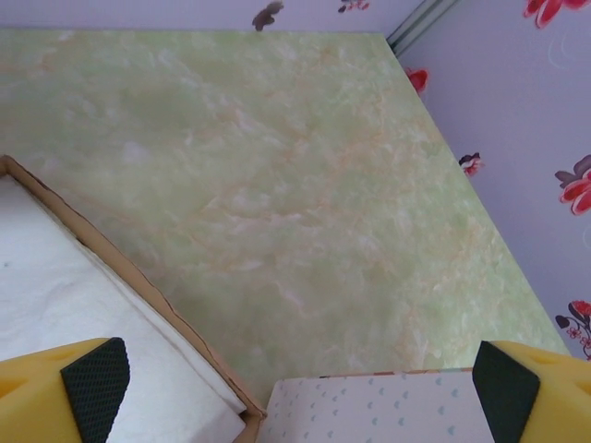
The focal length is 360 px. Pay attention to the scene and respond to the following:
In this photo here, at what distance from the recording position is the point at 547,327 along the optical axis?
1.759 feet

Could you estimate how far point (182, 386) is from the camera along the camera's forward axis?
21.6cm

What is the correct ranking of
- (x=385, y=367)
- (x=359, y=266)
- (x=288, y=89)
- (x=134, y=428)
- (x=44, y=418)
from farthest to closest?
(x=288, y=89)
(x=359, y=266)
(x=385, y=367)
(x=134, y=428)
(x=44, y=418)

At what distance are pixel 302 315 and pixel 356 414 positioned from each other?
0.129 meters

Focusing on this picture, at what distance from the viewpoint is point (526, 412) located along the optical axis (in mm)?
73

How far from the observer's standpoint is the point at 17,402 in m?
0.063

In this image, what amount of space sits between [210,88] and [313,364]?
271 mm

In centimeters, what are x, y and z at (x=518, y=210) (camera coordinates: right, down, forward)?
(37.1, -1.7, 59.9)

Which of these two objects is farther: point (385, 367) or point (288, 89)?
point (288, 89)

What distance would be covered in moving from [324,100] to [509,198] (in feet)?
1.238

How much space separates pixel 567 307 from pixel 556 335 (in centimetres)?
8.2

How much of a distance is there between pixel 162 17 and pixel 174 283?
245 millimetres

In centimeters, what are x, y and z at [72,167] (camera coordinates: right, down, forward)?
(-15.8, -3.8, 25.5)

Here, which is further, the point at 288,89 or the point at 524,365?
the point at 288,89

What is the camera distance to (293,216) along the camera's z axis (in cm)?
34.8

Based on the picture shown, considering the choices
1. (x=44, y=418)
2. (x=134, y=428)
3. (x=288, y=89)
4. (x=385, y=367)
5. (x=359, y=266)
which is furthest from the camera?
(x=288, y=89)

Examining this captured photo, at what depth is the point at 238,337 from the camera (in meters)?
0.276

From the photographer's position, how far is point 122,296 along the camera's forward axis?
21.5 centimetres

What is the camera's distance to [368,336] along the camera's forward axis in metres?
0.346

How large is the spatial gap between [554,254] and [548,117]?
0.716ft

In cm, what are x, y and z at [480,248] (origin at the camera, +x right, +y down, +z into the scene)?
(26.3, 3.9, 51.3)

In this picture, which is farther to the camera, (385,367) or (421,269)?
(421,269)

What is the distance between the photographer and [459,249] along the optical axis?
484 millimetres
